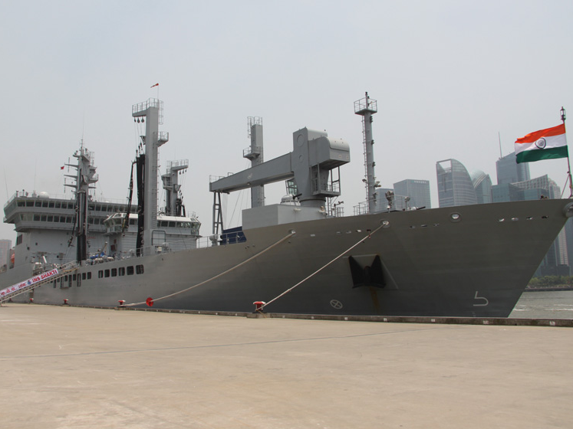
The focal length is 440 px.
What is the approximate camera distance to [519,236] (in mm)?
13021

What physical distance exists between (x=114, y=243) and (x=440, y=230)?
26413 millimetres

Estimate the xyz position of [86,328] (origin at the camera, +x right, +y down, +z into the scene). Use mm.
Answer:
(-5357, 3047, 11796)

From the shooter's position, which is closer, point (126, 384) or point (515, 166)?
point (126, 384)

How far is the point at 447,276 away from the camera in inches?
537

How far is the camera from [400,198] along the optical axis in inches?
618

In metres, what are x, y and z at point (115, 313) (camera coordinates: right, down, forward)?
(-7.30, 4.23, 18.82)

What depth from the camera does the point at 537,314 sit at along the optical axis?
37.6m

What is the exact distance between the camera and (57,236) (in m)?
35.6

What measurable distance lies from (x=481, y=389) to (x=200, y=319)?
11034 mm

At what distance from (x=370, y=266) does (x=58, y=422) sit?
12.0 metres

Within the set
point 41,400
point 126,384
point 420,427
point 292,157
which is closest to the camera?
point 420,427

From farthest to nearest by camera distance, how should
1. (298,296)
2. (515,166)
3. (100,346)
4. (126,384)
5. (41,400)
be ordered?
(515,166) > (298,296) > (100,346) > (126,384) > (41,400)

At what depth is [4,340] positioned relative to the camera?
346 inches

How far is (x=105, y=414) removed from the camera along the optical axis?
3.31 metres

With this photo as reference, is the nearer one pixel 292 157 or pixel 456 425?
pixel 456 425

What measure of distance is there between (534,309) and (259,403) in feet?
161

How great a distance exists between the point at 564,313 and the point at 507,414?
42.8 m

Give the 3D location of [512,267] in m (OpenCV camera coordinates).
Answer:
(6.62, 1.57, 13.17)

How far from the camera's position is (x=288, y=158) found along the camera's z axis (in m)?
19.6

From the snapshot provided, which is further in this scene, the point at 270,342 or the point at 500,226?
the point at 500,226

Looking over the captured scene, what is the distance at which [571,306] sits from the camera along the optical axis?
5022cm

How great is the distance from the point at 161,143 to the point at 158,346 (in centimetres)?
2217
